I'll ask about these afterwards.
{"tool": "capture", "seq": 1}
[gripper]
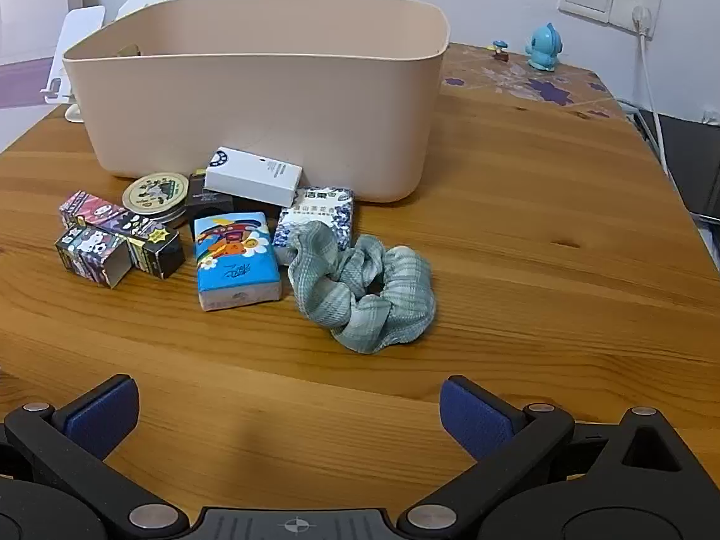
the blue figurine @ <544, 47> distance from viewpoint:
22 inches
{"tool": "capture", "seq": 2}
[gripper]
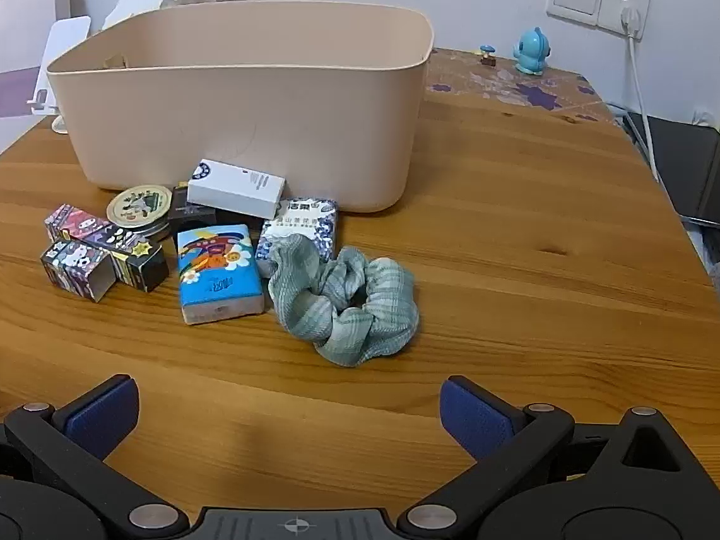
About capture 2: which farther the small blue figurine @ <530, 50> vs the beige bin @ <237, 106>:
the small blue figurine
